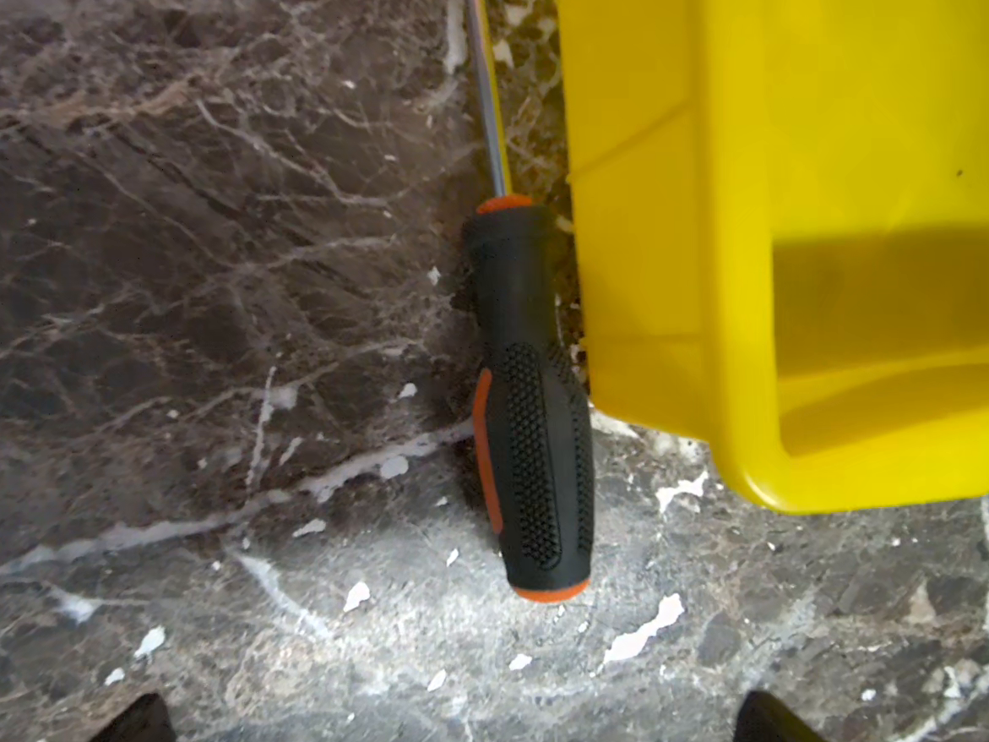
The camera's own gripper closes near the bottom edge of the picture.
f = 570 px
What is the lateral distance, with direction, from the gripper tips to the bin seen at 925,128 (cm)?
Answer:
16.0 cm to the right
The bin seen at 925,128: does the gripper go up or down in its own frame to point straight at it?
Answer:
up
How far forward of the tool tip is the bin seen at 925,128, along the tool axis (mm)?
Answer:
143 mm
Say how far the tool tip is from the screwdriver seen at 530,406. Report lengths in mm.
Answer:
69 mm
